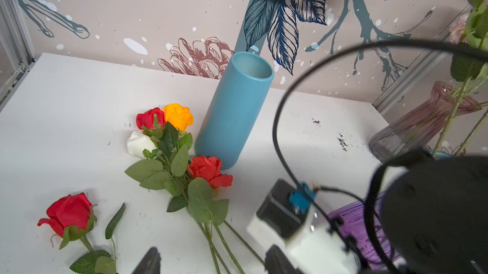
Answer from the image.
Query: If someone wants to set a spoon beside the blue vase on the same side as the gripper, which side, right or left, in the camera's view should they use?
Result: left
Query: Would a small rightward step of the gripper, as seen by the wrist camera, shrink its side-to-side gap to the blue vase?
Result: yes
